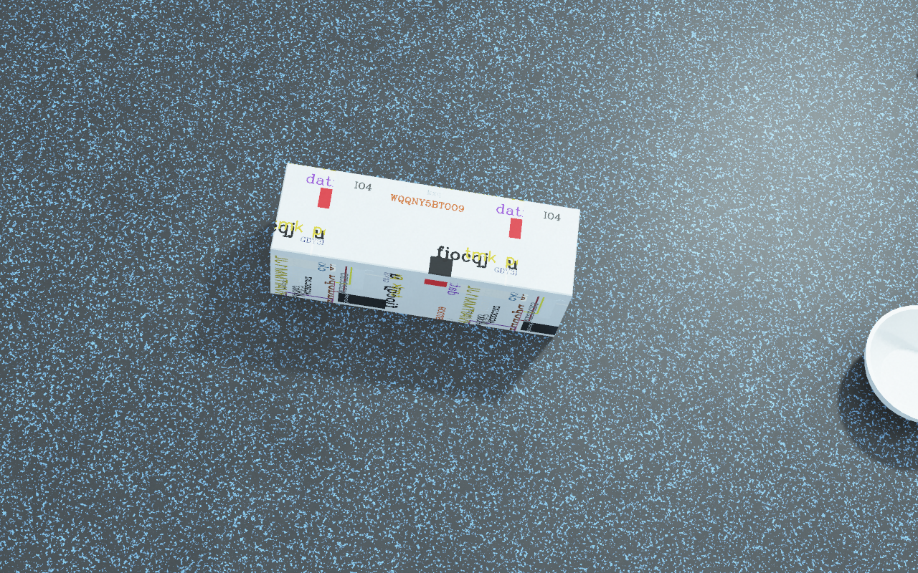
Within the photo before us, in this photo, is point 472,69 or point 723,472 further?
point 472,69

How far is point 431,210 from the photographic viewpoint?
0.98 m

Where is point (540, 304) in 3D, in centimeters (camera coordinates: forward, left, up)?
(98.4, -5.5, -1.2)

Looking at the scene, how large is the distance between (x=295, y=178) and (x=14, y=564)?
0.999 ft

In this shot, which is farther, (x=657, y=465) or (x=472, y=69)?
(x=472, y=69)

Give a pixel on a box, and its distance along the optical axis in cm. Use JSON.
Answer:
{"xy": [423, 250], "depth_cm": 96.7}

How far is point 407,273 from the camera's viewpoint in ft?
3.17

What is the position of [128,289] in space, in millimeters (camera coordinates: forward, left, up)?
(1008, 227, -2)

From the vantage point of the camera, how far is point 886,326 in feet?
3.41

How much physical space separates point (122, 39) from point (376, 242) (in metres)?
0.28

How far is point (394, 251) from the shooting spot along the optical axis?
965mm

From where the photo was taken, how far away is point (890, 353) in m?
1.05

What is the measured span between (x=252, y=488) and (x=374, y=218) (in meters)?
0.20

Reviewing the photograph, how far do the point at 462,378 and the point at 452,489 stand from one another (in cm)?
8.0

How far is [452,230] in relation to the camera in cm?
97.6

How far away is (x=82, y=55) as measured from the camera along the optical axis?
1082mm

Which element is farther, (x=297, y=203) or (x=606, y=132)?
(x=606, y=132)

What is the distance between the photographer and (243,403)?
983 mm
